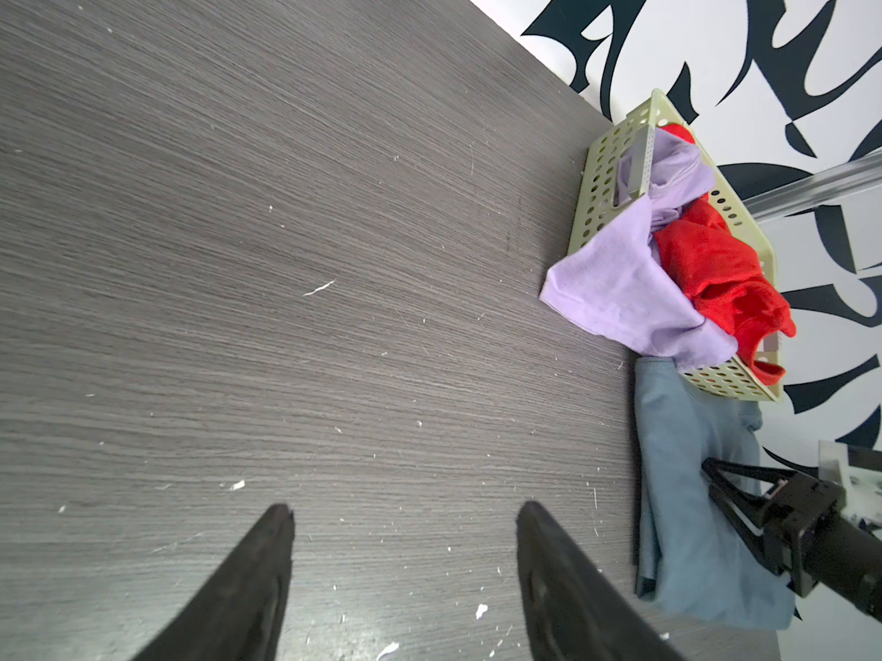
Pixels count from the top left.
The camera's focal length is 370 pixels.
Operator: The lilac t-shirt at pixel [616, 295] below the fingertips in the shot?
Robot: No
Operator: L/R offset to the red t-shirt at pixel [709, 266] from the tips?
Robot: Right 267 mm
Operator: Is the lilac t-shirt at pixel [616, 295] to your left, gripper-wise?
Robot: No
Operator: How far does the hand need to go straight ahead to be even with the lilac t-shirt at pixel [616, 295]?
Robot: ~255 mm
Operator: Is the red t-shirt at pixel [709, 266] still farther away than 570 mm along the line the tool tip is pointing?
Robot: No
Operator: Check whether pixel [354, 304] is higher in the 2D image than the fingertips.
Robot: Yes
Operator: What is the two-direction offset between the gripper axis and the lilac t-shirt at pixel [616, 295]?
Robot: Right 206 mm, down 53 mm
